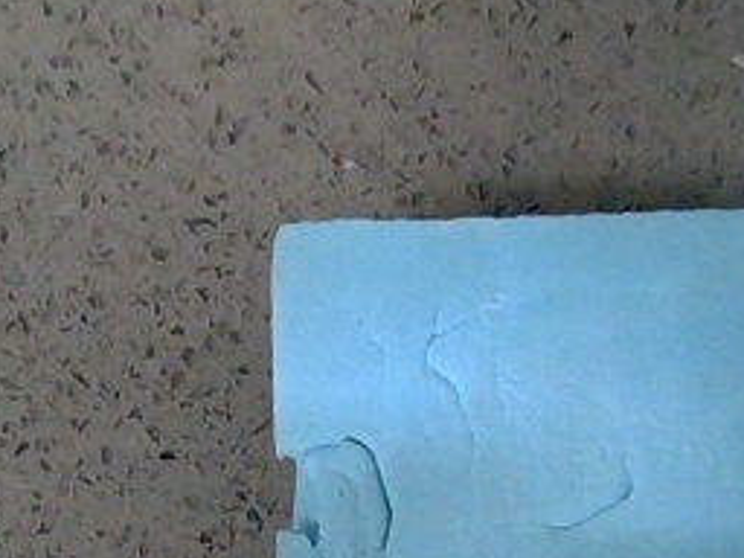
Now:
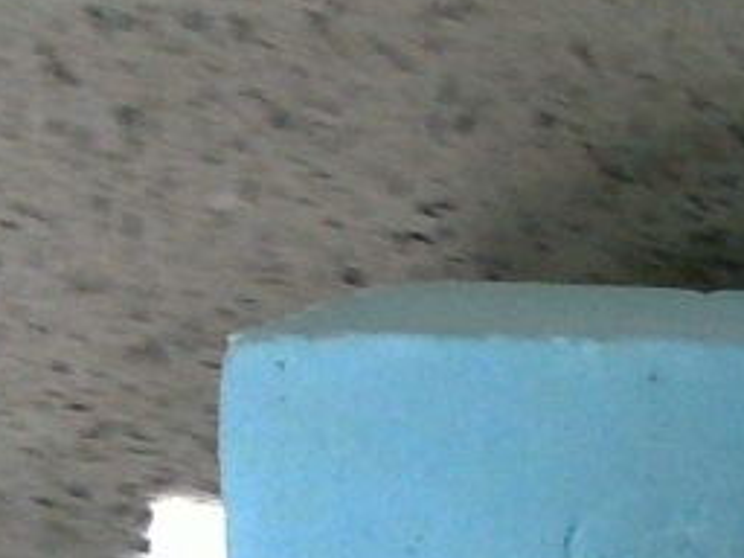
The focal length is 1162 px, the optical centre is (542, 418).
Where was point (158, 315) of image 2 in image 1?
[23, 297]
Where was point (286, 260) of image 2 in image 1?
[112, 247]
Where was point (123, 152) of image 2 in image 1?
out of view
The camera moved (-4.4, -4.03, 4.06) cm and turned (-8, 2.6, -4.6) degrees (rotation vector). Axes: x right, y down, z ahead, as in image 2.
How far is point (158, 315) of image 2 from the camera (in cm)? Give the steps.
Same point in image 1: (23, 297)
Lens distortion: small
Without the rotation = (23, 297) rotated by (8, -2.6, 4.6) degrees = (-38, 79)
Parallax in y = 79 − 315 = -236 px
Pixels from centre = 79 − 418 = -339 px
Depth = (focal length × move down − pixels from centre × move ahead) / parallax = (1162 × (-4.03) − (-339) × 4.06) / (-236) = (-4682.86 − (-1376.34)) / (-236) = -3306.52 / (-236) = 14.0 cm
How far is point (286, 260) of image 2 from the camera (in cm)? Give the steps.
Same point in image 1: (112, 247)
Lens distortion: small
Without the rotation = (112, 247) rotated by (8, -2.6, 4.6) degrees = (58, 33)
Parallax in x = 58 − 286 = -228 px
Pixels from centre = 58 − 542 = -484 px
Depth = (focal length × move right − pixels from centre × move ahead) / parallax = (1162 × (-4.4) − (-484) × 4.06) / (-228) = (-5112.8 − (-1965.04)) / (-228) = -3147.76 / (-228) = 13.8 cm
